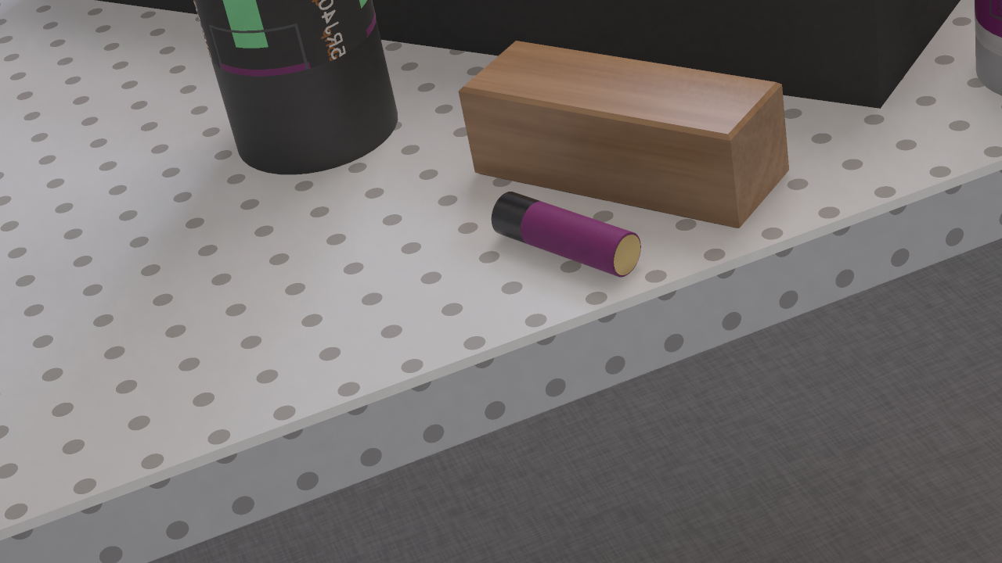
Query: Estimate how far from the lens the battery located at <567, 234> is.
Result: 21.3 in
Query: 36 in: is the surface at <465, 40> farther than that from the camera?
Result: no
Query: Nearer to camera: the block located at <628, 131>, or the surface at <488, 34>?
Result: the block located at <628, 131>
